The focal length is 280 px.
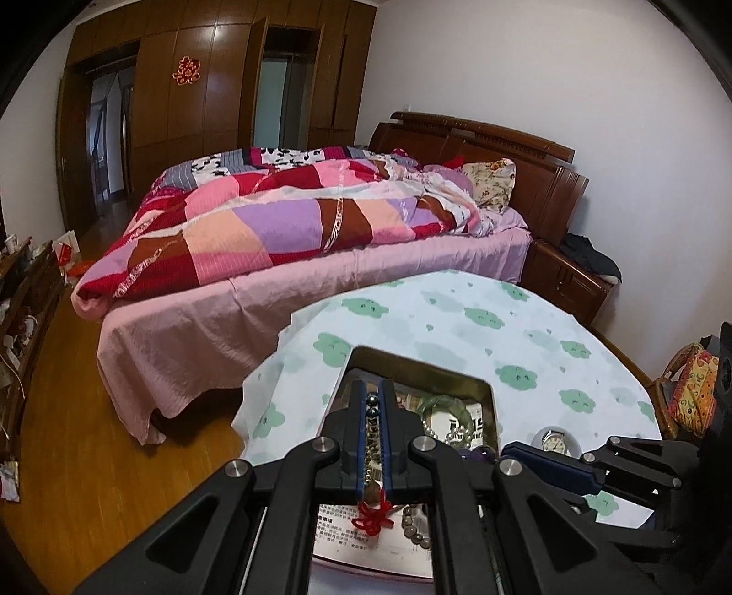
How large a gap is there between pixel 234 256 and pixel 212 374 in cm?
33.3

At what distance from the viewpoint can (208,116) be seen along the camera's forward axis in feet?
6.465

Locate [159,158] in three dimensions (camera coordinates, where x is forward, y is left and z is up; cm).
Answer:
(191.2, 211.8, 158.4)

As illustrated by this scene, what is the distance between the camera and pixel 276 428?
9.19 inches

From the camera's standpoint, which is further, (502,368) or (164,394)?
(164,394)

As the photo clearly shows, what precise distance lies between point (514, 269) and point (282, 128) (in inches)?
136.53

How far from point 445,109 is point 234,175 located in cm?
200.5

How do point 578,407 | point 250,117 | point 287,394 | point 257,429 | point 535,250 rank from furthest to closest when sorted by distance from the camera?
point 250,117
point 535,250
point 578,407
point 287,394
point 257,429

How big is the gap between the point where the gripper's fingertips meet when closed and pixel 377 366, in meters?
0.158

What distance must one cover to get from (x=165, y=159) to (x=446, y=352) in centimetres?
315.1

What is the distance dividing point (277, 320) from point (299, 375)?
488mm

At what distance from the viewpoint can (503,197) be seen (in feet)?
4.615

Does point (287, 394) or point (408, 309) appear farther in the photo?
point (408, 309)

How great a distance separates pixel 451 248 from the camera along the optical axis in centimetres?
107.1

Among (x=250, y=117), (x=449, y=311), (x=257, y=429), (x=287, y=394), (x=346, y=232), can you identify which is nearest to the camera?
(x=257, y=429)

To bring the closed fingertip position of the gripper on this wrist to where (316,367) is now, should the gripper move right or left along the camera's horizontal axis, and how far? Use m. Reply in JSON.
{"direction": "left", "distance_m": 0.056}

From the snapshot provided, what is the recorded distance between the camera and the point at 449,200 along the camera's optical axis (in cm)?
122.6

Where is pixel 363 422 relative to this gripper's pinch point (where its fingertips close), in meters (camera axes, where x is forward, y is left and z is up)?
(-0.040, 0.001, -0.002)

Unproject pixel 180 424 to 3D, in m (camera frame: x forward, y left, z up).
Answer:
(0.765, 0.656, -0.378)

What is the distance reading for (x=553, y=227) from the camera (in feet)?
4.329

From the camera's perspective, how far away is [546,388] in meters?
0.320

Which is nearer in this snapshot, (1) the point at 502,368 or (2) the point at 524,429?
(2) the point at 524,429

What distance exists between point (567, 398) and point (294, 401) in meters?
0.354

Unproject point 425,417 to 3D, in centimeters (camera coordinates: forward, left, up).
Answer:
(26.8, -5.7, -10.3)

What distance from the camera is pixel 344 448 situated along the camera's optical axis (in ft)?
0.255

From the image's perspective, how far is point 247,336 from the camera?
2.318 ft

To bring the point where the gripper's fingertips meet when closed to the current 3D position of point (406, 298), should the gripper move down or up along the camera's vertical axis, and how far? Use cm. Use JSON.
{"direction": "up", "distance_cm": 6.1}
